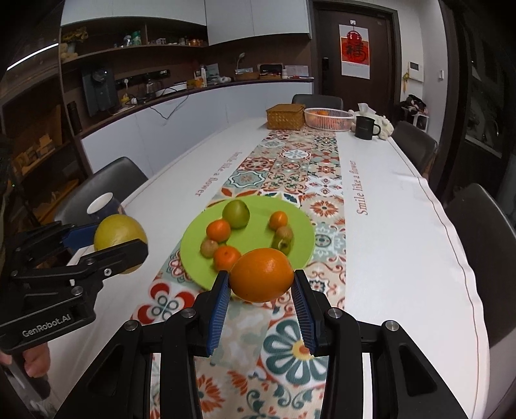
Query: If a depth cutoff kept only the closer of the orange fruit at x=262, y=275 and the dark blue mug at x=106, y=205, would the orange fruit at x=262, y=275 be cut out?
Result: no
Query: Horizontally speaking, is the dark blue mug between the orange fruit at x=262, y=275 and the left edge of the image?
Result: yes
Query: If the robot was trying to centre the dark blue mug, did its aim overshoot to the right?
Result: yes
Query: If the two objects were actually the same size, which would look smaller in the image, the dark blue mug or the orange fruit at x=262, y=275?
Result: the dark blue mug
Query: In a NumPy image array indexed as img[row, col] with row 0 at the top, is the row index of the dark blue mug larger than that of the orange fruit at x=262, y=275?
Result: no
